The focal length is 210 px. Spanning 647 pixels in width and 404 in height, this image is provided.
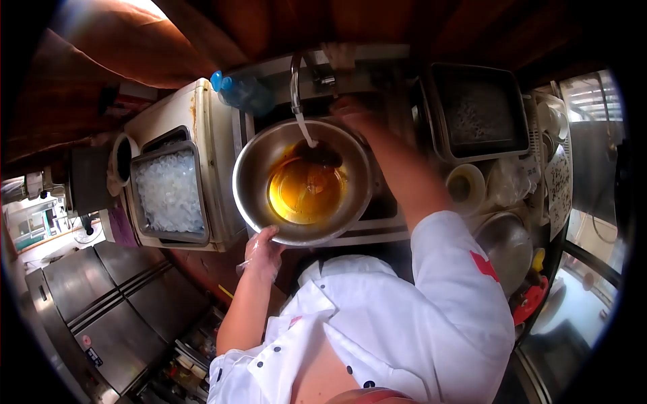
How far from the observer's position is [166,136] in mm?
542

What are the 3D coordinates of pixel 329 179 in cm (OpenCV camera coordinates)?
(4.3, -4.6, 68.8)

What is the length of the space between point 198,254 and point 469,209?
213.0 cm

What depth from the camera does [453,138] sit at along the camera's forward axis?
467 millimetres

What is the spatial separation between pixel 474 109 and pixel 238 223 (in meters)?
0.89

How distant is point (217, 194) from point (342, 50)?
0.58 meters

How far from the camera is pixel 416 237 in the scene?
28.9 centimetres

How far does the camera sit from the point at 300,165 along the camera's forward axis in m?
0.71

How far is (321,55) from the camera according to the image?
1.579ft

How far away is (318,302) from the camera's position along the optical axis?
0.37m

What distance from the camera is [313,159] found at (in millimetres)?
711

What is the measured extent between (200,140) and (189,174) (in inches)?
5.05

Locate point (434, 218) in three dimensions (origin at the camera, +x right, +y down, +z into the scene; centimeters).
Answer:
(17.5, 3.9, 27.0)

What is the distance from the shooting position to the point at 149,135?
55.2 centimetres

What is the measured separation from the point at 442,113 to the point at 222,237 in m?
0.75

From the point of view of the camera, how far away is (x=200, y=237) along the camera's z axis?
53.6 centimetres

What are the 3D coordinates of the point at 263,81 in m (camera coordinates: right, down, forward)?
(-0.164, -0.341, 0.552)

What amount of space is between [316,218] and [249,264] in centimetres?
27.8
